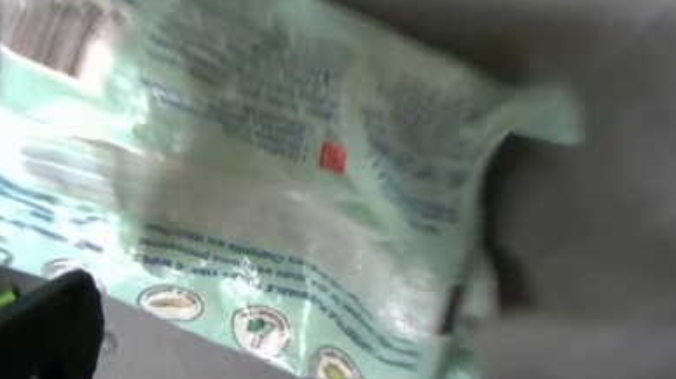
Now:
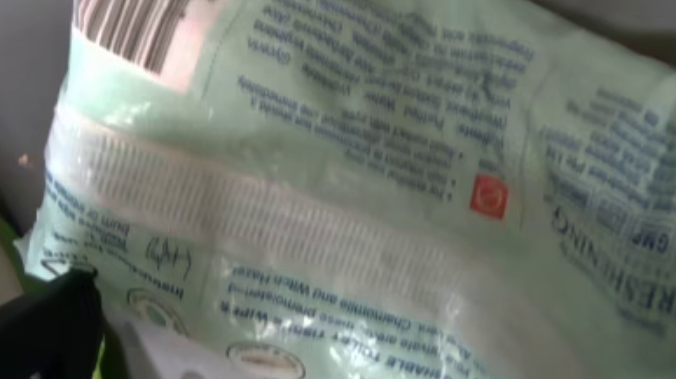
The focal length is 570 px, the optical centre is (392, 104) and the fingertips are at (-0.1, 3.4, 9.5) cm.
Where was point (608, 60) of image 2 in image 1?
[411, 55]
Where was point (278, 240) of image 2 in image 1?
[178, 201]
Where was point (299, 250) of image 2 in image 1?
[194, 207]
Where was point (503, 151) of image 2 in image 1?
[340, 123]
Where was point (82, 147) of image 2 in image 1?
[15, 139]
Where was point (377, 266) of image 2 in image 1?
[255, 215]
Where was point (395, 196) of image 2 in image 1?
[264, 161]
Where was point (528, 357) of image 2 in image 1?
[364, 267]
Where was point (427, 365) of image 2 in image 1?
[297, 289]
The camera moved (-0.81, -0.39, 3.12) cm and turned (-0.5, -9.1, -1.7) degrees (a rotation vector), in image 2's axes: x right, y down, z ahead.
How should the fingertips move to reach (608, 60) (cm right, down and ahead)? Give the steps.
In image 1: (411, 55)
Lens distortion: small
With the camera's turn undone = (411, 55) rotated by (0.5, 9.1, 1.7) degrees = (504, 51)
Parallax in x = 504 - 608 = -104 px
Pixels from centre = 504 - 392 = 112 px
Depth = (focal length * move right - pixels from centre * move ahead) / parallax = (570 * (-0.81) - 112 * 3.12) / (-104) = (-461.7 - 349.44) / (-104) = -811.14 / (-104) = 7.8 cm
Right of the camera = (x - centre x) * depth / focal length = (608 - 392) * 7.8 / 570 = 3.0 cm
Down from the camera = (y - centre y) * depth / focal length = (60 - 104) * 7.8 / 570 = -0.6 cm
Offset = (right, down, depth) - fingertips = (3.0, -0.6, 7.8) - (-0.1, 3.4, 9.5) = (3.1, -4.0, -1.7) cm
Between the fingers? no
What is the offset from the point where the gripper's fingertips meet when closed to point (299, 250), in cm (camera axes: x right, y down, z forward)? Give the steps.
In image 1: (194, 207)
Lens distortion: small
With the camera's turn undone = (194, 207) rotated by (0.5, 9.1, 1.7) degrees = (288, 193)
Parallax in y = 193 - 250 = -57 px
Pixels from centre = 193 - 104 = 89 px
Depth = (focal length * move down - pixels from centre * move ahead) / parallax = (570 * (-0.39) - 89 * 3.12) / (-57) = (-222.3 - 277.68) / (-57) = -499.98 / (-57) = 8.8 cm
Right of the camera = (x - centre x) * depth / focal length = (299 - 392) * 8.8 / 570 = -1.4 cm
Down from the camera = (y - centre y) * depth / focal length = (250 - 104) * 8.8 / 570 = 2.3 cm
Offset = (right, down, depth) - fingertips = (-1.4, 2.3, 8.8) - (-0.1, 3.4, 9.5) = (-1.3, -1.1, -0.7) cm
Between the fingers? maybe
